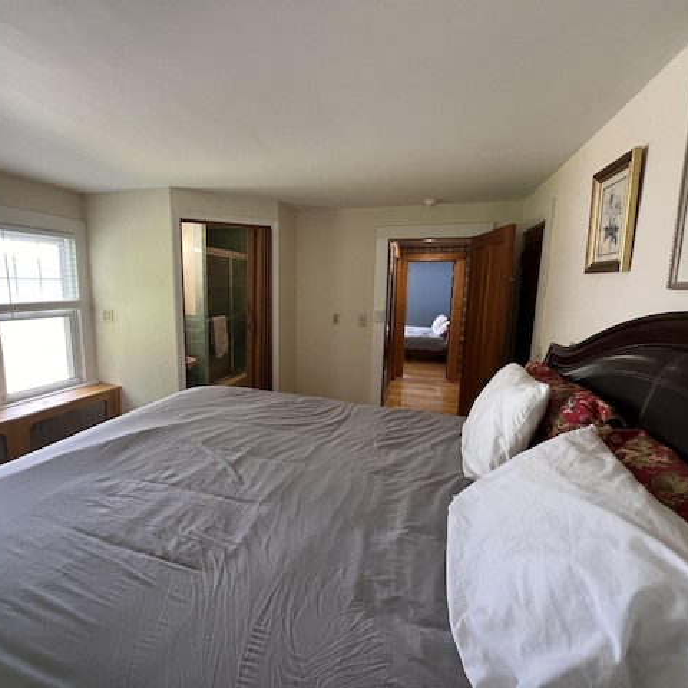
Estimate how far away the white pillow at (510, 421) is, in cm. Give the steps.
Endpoints: (523, 367), (468, 479)
True size ≈ 40.1 cm
Size in pixels = √((523 − 468)² + (479 − 367)²) = 125 px
Focal length ≈ 360 px
Depth = focal length × true size ÷ size in pixels = 360 × 40.1 ÷ 125 = 115.5 cm
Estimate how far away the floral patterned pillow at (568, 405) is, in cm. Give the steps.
Endpoints: (539, 426), (624, 426)
True size ≈ 26.1 cm
Size in pixels = 624 − 539 = 85 px
Depth = focal length × true size ÷ size in pixels = 360 × 26.1 ÷ 85 = 110.5 cm
